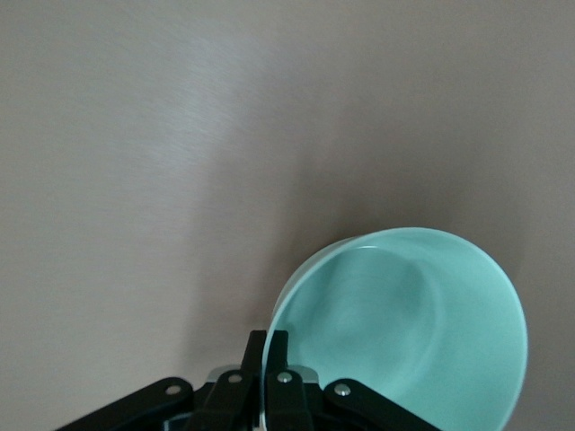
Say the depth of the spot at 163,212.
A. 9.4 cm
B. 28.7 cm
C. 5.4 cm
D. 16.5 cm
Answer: D
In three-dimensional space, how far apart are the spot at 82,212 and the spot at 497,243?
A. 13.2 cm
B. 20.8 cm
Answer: B
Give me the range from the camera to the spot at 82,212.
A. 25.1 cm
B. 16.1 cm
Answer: B
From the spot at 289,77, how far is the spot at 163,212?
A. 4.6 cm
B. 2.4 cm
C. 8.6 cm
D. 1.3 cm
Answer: C
